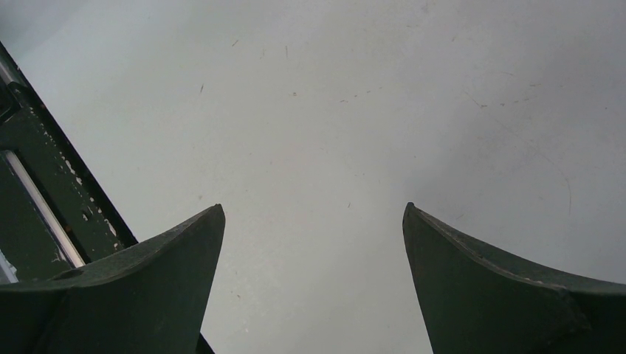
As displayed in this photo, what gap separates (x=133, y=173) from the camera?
37.7cm

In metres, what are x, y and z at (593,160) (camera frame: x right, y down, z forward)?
(0.292, -0.018, 0.330)

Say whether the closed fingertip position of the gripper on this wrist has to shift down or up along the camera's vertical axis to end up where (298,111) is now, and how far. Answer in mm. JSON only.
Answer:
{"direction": "up", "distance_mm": 93}

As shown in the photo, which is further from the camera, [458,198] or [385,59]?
[385,59]

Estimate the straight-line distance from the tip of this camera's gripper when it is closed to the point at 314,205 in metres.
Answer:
0.200

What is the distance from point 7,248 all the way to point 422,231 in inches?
18.74

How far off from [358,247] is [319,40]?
248mm

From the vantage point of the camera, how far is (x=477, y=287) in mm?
81

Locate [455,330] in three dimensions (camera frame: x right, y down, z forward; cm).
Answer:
(4.2, 4.5, 9.4)

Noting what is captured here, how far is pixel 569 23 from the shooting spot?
361 millimetres

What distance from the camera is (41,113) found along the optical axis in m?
0.408

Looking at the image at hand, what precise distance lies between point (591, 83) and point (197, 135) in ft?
1.469

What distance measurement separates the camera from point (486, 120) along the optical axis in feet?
1.144

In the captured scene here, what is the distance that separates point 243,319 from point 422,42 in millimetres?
371

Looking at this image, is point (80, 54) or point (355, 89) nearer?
point (355, 89)

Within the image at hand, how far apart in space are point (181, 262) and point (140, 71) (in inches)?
15.22

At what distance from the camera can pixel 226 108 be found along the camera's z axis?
380 mm

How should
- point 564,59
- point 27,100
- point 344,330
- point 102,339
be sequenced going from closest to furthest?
point 102,339, point 344,330, point 564,59, point 27,100

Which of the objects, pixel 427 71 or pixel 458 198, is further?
pixel 427 71

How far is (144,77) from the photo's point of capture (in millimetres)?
400

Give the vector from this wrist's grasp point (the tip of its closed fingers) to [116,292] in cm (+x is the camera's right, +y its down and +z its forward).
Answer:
(-4.2, 0.8, -8.1)

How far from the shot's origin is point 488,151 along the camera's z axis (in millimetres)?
342

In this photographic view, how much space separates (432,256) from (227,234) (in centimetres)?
28.0

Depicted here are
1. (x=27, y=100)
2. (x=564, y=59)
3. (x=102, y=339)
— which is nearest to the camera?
(x=102, y=339)

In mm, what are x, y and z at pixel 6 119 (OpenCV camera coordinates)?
(-398, -75, 406)

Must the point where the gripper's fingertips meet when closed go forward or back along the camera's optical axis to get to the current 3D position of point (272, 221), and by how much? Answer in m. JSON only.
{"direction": "forward", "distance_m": 0.201}

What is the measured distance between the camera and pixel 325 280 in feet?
1.095
